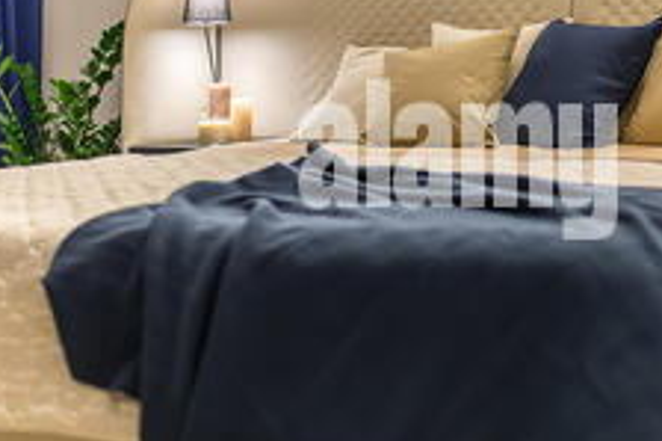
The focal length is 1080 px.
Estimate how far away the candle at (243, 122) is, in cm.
397.5
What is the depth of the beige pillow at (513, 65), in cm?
333.9
